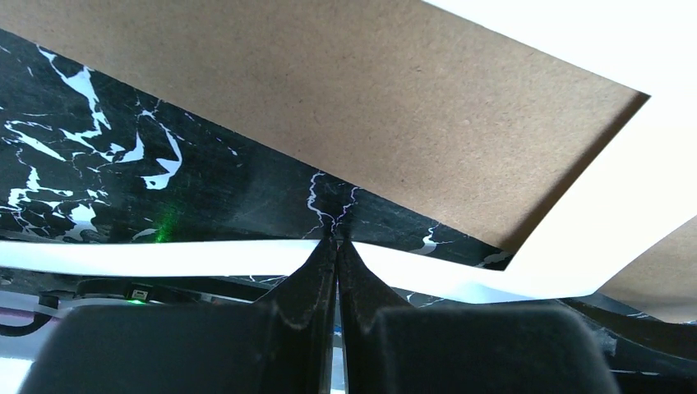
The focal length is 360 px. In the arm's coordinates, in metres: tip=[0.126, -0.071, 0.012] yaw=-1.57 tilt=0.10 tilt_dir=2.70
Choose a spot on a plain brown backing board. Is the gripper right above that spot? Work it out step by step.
Plain brown backing board: at (376, 86)
Where the gripper would land: (336, 242)
Offset right in the picture ≈ 0.009 m
Offset up in the picture ≈ 0.082 m
Picture right, in the arm's axes = (cos(yaw), sin(yaw)) = (cos(-1.57), sin(-1.57)) = (0.001, -1.000)
Picture up, in the arm's axes = (-sin(yaw), cos(yaw)) = (1.000, 0.001)
Move = offset right × picture right + offset up × picture up = 0.009 × (0.001, -1.000) + 0.082 × (1.000, 0.001) = (0.082, -0.009) m
Target = tip + move = (0.126, -0.071) + (0.082, -0.009) = (0.208, -0.080) m
Distance to move = √(0.082² + (-0.009)²) = 0.082 m
Lined up (within 0.02 m)? 0.082 ≥ 0.02, so no
